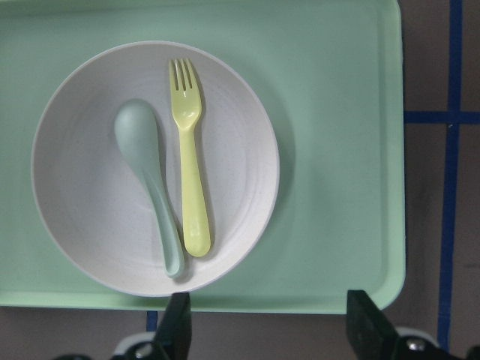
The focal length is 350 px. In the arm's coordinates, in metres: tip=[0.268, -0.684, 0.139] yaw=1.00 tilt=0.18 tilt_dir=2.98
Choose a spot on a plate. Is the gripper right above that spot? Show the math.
Plate: at (94, 206)
Where the gripper would land: (269, 259)
Gap right in the image ≈ -0.149 m
Gap up in the image ≈ 0.048 m
Image right, in the arm's axes = (cos(yaw), sin(yaw)) = (cos(1.00), sin(1.00)) = (0.540, 0.841)
Image up, in the arm's axes = (-sin(yaw), cos(yaw)) = (-0.841, 0.540)
Move = gap right × image right + gap up × image up = -0.149 × (0.540, 0.841) + 0.048 × (-0.841, 0.540) = (-0.121, -0.099) m
Goal = tip + move = (0.268, -0.684) + (-0.121, -0.099) = (0.147, -0.783) m
Distance to move = √((-0.121)² + (-0.099)²) = 0.156 m
Lined up (within 0.02 m)? 0.156 ≥ 0.02, so no
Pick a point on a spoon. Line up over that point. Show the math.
Spoon: at (136, 123)
Where the gripper would land: (269, 259)
Gap right in the image ≈ -0.105 m
Gap up in the image ≈ 0.115 m
Image right, in the arm's axes = (cos(yaw), sin(yaw)) = (cos(1.00), sin(1.00)) = (0.540, 0.841)
Image up, in the arm's axes = (-sin(yaw), cos(yaw)) = (-0.841, 0.540)
Move = gap right × image right + gap up × image up = -0.105 × (0.540, 0.841) + 0.115 × (-0.841, 0.540) = (-0.153, -0.026) m
Goal = tip + move = (0.268, -0.684) + (-0.153, -0.026) = (0.115, -0.710) m
Distance to move = √((-0.153)² + (-0.026)²) = 0.155 m
Lined up before the move (within 0.02 m)? 0.155 ≥ 0.02, so no
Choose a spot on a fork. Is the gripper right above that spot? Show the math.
Fork: at (184, 86)
Where the gripper would land: (269, 259)
Gap right in the image ≈ -0.065 m
Gap up in the image ≈ 0.145 m
Image right, in the arm's axes = (cos(yaw), sin(yaw)) = (cos(1.00), sin(1.00)) = (0.540, 0.841)
Image up, in the arm's axes = (-sin(yaw), cos(yaw)) = (-0.841, 0.540)
Move = gap right × image right + gap up × image up = -0.065 × (0.540, 0.841) + 0.145 × (-0.841, 0.540) = (-0.157, 0.024) m
Goal = tip + move = (0.268, -0.684) + (-0.157, 0.024) = (0.111, -0.660) m
Distance to move = √((-0.157)² + 0.024²) = 0.159 m
Lined up (within 0.02 m)? 0.159 ≥ 0.02, so no
